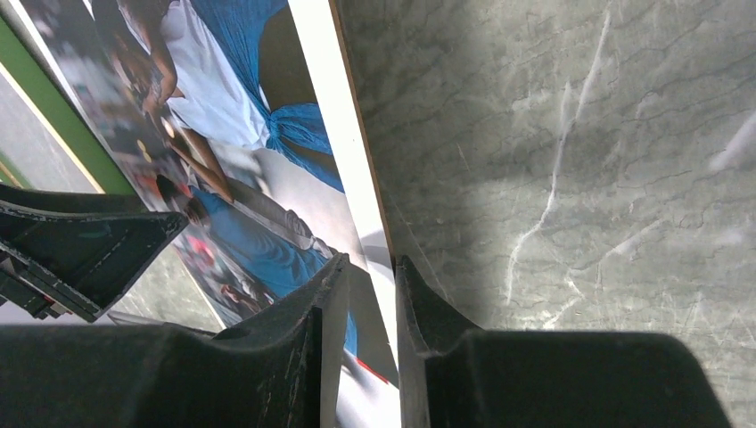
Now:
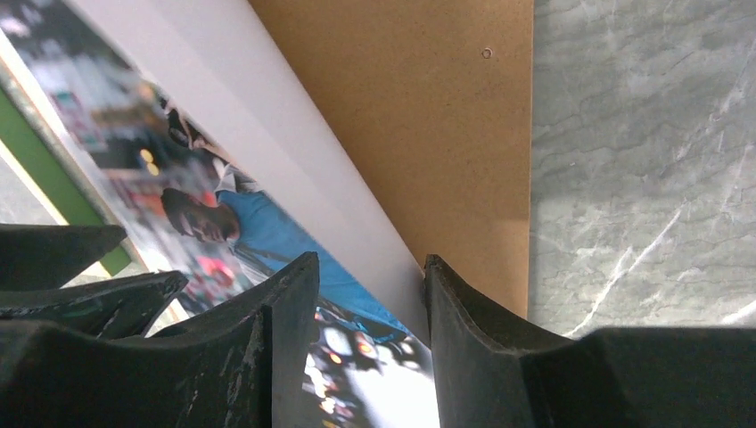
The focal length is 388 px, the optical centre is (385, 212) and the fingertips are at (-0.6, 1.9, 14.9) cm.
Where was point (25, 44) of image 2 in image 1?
[52, 42]
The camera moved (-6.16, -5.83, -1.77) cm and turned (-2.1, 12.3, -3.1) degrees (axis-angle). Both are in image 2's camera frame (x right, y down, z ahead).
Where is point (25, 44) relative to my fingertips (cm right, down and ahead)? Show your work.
In image 1: (52, 42)
Lens distortion: small
With the camera's turn undone = (52, 42) rotated by (2.1, -12.3, 3.1) degrees = (-125, -48)
Parallax in x = -125 - 25 = -150 px
Pixels from centre = -125 - 385 = -510 px
Depth = (focal length × move right - pixels from centre × move ahead) / parallax = (388 × (-6.16) - (-510) × (-1.77)) / (-150) = (-2390.08 - 902.7) / (-150) = -3292.78 / (-150) = 22.0 cm
Right of the camera ≈ -20.6 cm
Down from the camera ≈ -9.6 cm
Offset = (right, down, depth) - fingertips = (-20.6, -9.6, 22.0) - (-0.6, 1.9, 14.9) = (-20.0, -11.5, 7.1) cm
Would closing now pinch that exact spot? no
